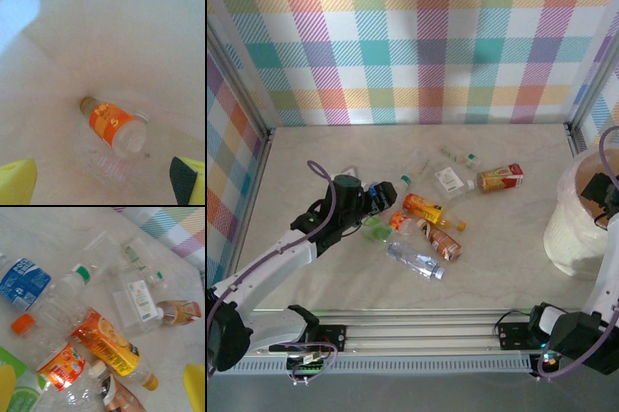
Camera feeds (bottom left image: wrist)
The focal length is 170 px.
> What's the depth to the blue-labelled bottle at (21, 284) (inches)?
about 8.2 inches
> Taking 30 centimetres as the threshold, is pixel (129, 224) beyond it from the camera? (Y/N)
Y
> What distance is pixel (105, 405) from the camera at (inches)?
about 10.9 inches
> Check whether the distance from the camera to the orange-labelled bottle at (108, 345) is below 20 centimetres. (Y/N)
N
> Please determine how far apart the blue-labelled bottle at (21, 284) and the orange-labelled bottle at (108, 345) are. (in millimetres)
about 156 millimetres
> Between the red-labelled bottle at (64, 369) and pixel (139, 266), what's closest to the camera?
the red-labelled bottle at (64, 369)
